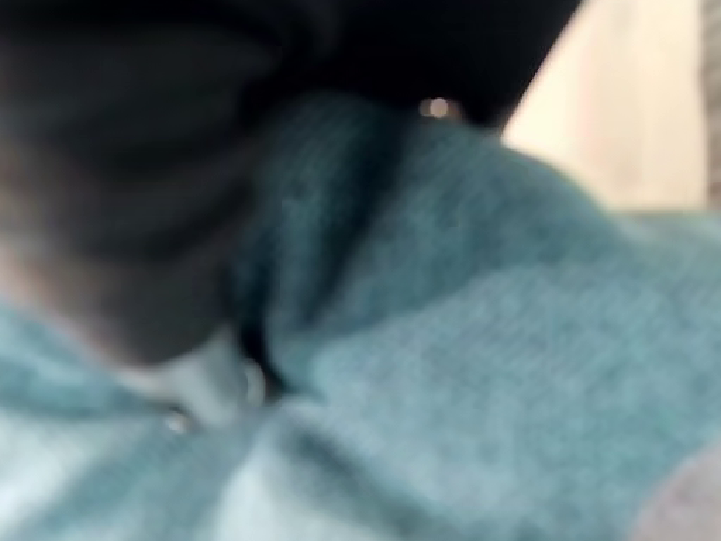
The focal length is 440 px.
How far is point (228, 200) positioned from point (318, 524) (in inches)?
2.24

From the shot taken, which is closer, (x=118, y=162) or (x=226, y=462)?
(x=118, y=162)

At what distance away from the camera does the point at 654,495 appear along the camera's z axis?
0.226ft

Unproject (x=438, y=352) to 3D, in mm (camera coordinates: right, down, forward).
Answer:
(13, 14, 75)

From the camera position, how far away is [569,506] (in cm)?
7.0

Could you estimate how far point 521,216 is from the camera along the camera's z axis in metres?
0.076

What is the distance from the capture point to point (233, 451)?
3.43 inches

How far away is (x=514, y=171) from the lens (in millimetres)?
78

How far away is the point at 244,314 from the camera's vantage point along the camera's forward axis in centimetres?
8.2

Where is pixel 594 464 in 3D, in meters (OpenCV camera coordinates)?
(0.038, 0.031, 0.070)

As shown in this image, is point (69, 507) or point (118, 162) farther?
point (69, 507)

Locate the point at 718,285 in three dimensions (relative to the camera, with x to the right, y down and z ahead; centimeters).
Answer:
(5.6, 0.2, 7.1)

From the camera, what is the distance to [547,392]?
2.80 inches

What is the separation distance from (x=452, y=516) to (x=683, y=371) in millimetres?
44

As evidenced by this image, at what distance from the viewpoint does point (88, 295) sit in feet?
0.209

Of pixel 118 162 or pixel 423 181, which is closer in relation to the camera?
pixel 118 162

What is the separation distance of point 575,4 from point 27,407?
0.145 m

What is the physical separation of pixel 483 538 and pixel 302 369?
4.2cm

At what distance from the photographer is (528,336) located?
0.240 ft

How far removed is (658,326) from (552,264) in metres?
0.018
